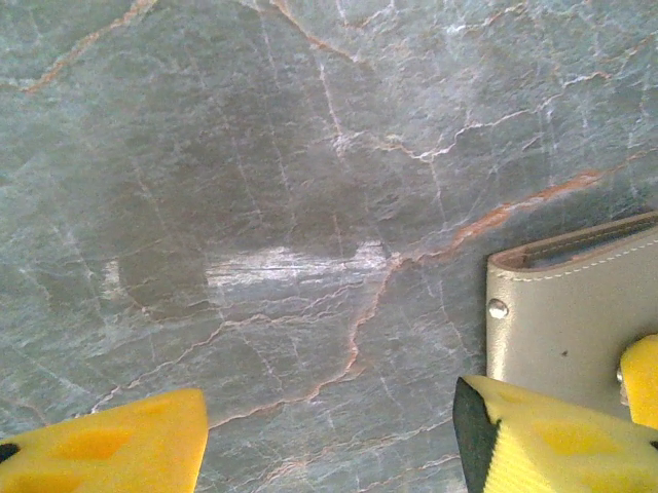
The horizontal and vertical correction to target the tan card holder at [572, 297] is 7.6 cm to the right and 0.3 cm up.
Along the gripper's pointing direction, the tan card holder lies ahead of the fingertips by 3.9 cm.
